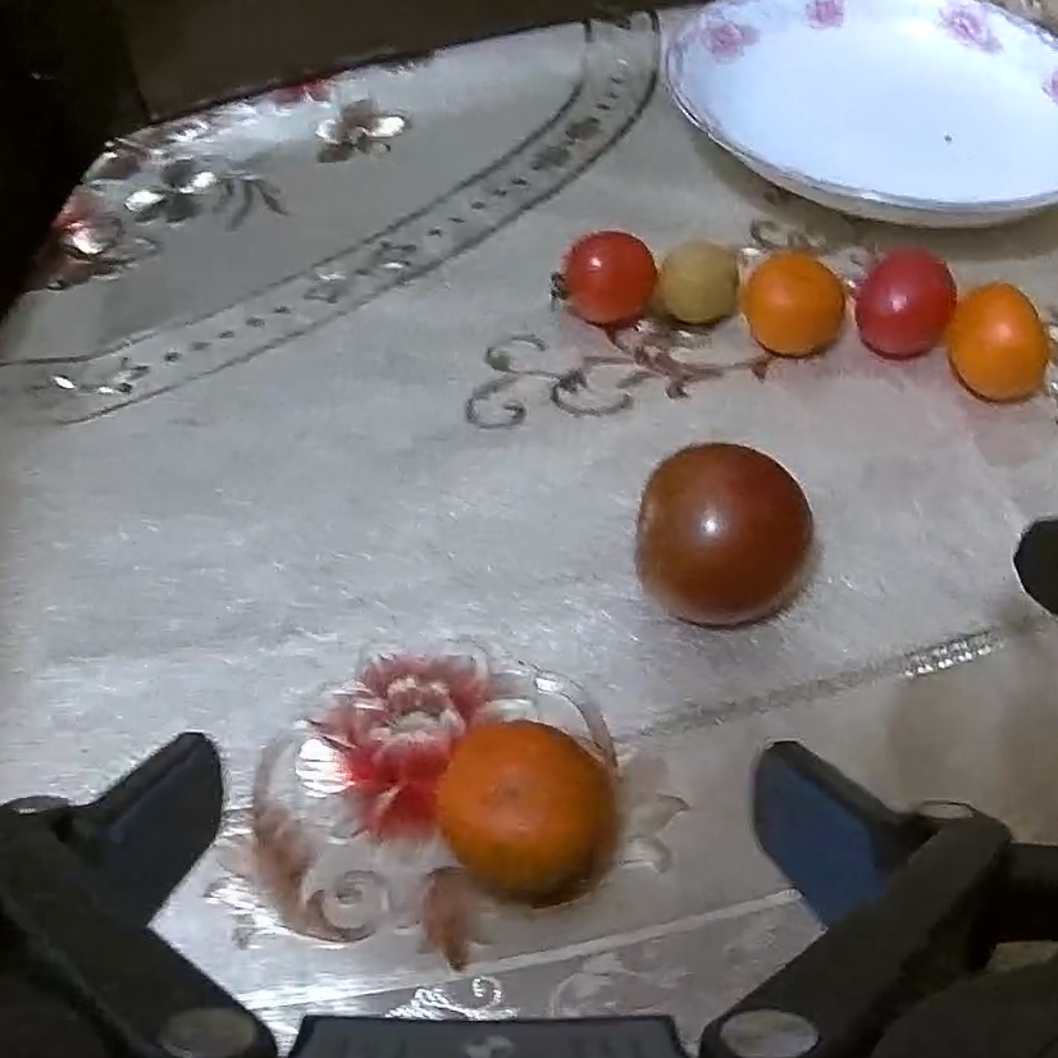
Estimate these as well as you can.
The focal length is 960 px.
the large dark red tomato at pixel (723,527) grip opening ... 4 centimeters
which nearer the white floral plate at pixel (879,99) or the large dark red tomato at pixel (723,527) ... The large dark red tomato
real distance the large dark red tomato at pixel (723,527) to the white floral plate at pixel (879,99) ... 24 centimeters
